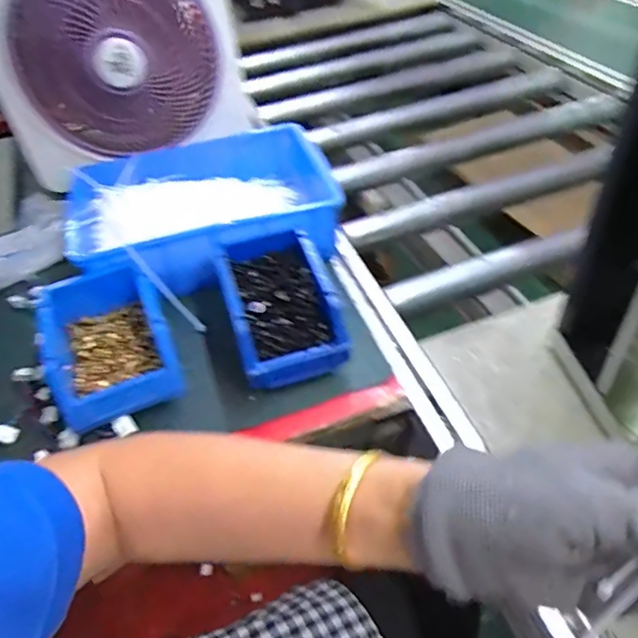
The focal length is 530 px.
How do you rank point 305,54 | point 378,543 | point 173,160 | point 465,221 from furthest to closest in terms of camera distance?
point 305,54
point 465,221
point 173,160
point 378,543

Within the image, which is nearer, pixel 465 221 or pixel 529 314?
pixel 529 314

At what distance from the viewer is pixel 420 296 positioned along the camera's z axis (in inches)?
26.09

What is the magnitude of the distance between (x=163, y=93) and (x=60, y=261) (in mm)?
309

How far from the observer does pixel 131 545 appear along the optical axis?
332mm

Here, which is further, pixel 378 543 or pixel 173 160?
pixel 173 160

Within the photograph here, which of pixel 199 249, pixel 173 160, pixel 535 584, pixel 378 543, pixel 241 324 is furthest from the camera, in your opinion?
pixel 173 160

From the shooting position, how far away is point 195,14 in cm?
84.1

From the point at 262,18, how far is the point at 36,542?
1.432m

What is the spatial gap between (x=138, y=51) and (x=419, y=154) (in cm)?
46.2

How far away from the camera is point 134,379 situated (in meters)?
0.495

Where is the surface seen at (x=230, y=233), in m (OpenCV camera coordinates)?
(-0.094, -0.091, 0.565)

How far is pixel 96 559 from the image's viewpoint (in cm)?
32.8

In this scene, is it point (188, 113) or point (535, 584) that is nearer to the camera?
point (535, 584)

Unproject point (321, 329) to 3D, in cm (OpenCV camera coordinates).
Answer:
(0.3, 1.0, 51.2)

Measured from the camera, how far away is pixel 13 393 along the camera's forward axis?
0.539 m

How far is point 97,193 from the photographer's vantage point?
0.673m

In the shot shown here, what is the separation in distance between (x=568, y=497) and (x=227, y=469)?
190 mm

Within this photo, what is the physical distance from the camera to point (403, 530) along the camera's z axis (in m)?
0.262

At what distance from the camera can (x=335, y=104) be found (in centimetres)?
110.6

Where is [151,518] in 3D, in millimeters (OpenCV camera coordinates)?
(-103, 122, 326)

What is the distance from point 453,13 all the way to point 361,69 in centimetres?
46.8

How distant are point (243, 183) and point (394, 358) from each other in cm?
32.7
